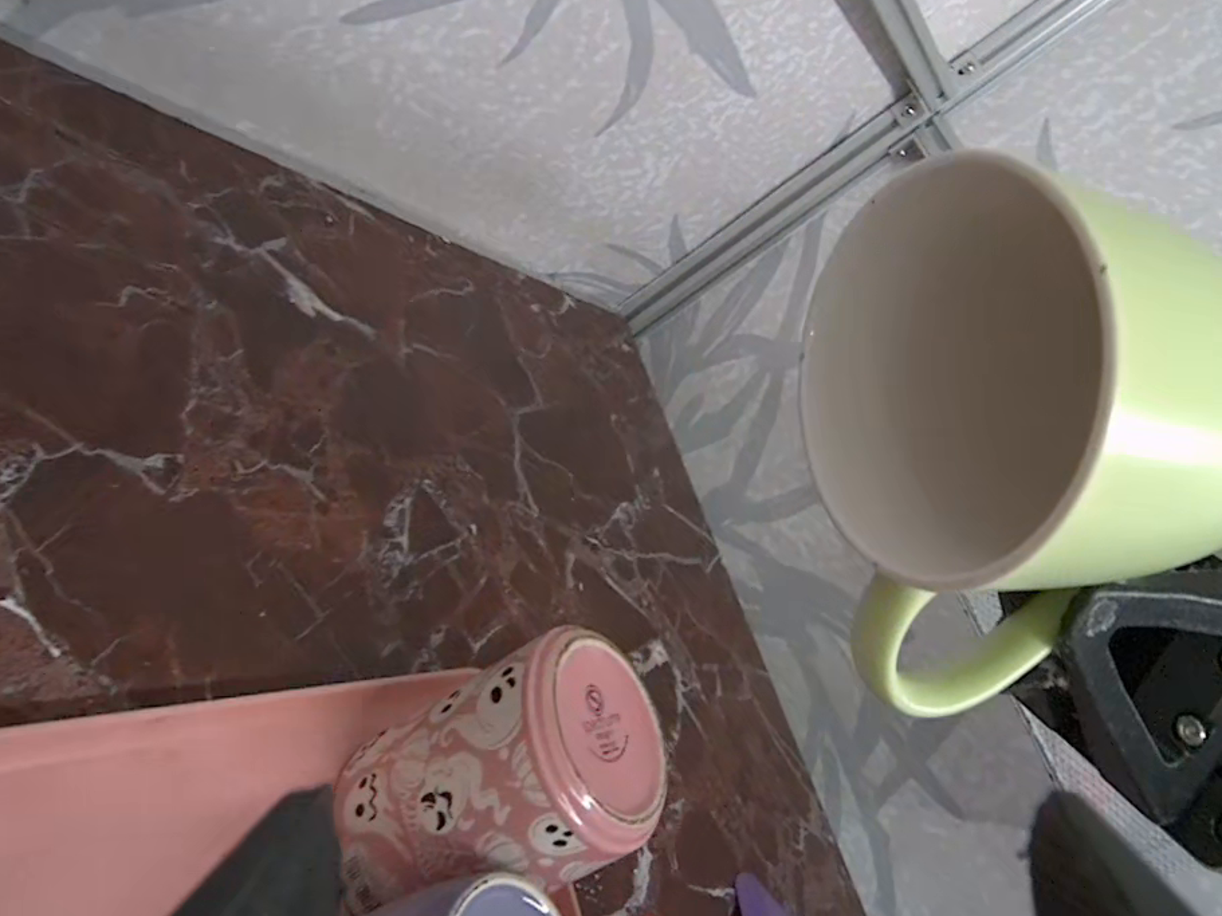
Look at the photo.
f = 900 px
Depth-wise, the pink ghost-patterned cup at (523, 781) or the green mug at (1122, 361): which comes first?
the green mug

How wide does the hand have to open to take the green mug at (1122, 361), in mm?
~94 mm

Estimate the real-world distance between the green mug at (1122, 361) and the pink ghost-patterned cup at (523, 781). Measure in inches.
~10.9 in

